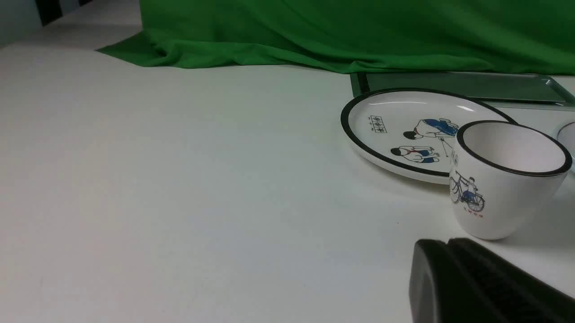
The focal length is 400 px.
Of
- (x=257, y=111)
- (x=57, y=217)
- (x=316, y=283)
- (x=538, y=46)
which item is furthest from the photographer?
(x=538, y=46)

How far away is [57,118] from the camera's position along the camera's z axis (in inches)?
18.73

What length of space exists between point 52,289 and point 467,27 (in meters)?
0.587

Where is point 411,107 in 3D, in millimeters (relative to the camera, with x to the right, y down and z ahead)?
(150, -72, 495)

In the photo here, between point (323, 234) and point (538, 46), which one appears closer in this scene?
point (323, 234)

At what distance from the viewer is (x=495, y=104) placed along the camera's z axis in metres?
0.527

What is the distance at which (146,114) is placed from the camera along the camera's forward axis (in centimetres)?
48.9

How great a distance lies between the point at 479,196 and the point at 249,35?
448 millimetres

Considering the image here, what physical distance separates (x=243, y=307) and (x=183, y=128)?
9.98 inches

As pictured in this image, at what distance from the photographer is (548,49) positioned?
595 mm

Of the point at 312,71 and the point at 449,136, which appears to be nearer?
the point at 449,136

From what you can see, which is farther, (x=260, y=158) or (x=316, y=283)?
(x=260, y=158)

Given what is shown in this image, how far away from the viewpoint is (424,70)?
2.004 feet

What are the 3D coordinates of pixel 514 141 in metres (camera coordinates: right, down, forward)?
(0.177, -0.019, 0.320)

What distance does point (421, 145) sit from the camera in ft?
1.407

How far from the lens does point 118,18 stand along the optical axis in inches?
32.75

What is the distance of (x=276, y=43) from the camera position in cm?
62.9

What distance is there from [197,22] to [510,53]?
1.531 feet

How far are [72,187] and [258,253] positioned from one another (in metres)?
0.188

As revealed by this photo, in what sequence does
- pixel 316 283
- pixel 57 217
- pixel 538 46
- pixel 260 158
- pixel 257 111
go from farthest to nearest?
pixel 538 46
pixel 257 111
pixel 260 158
pixel 57 217
pixel 316 283

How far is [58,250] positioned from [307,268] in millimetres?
186

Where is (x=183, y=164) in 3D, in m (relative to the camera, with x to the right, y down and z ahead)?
(-0.105, -0.002, 0.402)

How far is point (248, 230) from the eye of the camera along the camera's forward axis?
32.5 centimetres
